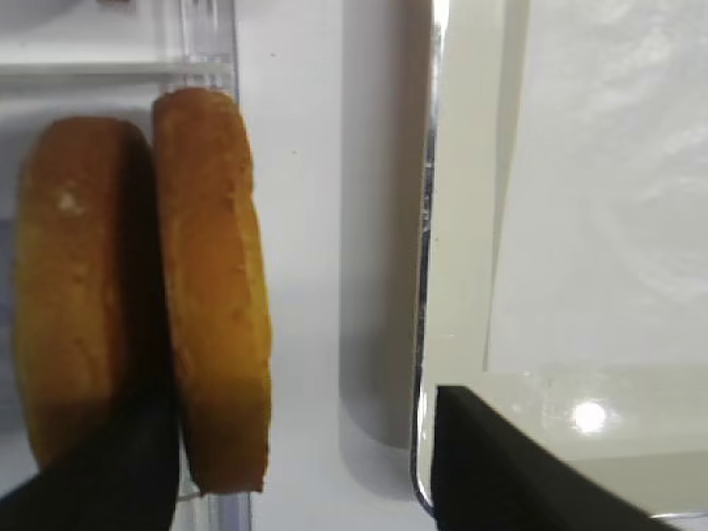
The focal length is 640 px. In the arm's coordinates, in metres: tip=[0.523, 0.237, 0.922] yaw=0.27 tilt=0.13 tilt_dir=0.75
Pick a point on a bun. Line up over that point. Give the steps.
Bun: pixel (220, 327)
Spot straight below the gripper: (269, 272)
Error right in the image ≈ -0.016 m
Error up in the image ≈ 0.021 m, after correcting for the viewing angle (in raw pixels, the point is below the landing spot)
Image right, in the arm's axes = (cos(yaw), sin(yaw)) = (cos(0.27), sin(0.27)) = (0.964, 0.267)
Image up, in the arm's axes = (-sin(yaw), cos(yaw)) = (-0.267, 0.964)
Move = error right * image right + error up * image up = -0.016 * (0.964, 0.267) + 0.021 * (-0.267, 0.964) = (-0.021, 0.016) m
Goal = tip + move = (0.523, 0.237) + (-0.021, 0.016) = (0.502, 0.253) m
Length of the move = sqrt((-0.021)^2 + 0.016^2) = 0.026 m
Lined up before the move (within 0.02 m)? 0.026 >= 0.02, so no
